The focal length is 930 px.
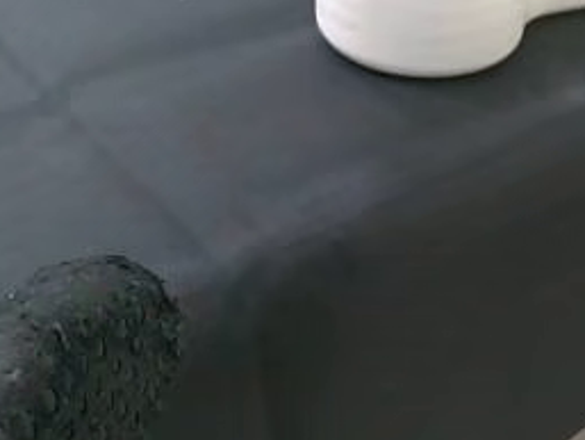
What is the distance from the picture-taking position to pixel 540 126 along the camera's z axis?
22.5cm

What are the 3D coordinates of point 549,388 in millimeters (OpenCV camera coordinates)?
(72, 47, 253)

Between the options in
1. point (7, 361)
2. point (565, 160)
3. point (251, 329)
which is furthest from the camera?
point (565, 160)

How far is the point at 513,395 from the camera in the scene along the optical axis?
0.25m

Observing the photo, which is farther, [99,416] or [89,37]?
[89,37]

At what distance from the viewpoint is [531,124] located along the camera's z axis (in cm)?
22.5

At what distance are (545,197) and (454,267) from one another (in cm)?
3.0

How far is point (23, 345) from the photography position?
0.08 meters

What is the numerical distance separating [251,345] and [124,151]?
0.06 metres

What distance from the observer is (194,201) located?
0.671 feet

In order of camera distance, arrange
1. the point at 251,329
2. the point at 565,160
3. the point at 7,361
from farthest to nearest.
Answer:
1. the point at 565,160
2. the point at 251,329
3. the point at 7,361

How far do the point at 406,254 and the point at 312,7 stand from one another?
0.09 metres

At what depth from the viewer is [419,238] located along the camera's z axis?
0.21 m

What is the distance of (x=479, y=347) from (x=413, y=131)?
0.187 ft

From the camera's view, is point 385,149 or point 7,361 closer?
point 7,361

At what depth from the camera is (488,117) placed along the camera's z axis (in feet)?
0.74

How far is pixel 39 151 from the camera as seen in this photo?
217mm

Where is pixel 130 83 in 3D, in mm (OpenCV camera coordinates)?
(-41, -35, 238)

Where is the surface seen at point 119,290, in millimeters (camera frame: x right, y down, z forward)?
(-16, 7, 89)

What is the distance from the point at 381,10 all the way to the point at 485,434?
11.6 cm

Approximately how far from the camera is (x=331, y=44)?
251mm

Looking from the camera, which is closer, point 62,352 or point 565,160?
point 62,352

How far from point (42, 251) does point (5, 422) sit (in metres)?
0.13
